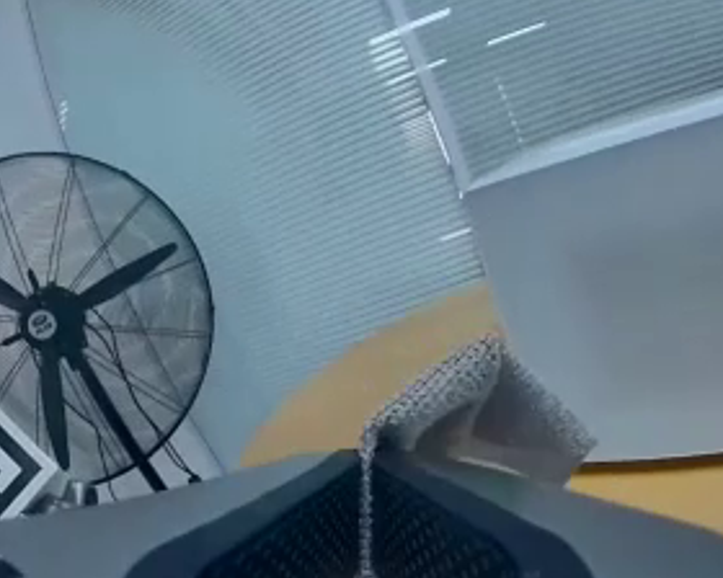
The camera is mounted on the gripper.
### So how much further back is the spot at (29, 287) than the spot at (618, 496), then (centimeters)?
46cm

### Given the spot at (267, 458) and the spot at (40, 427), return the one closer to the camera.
the spot at (267, 458)

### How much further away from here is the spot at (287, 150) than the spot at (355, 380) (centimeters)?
29cm

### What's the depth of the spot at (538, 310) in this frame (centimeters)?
25cm

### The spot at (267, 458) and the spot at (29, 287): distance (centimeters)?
67cm

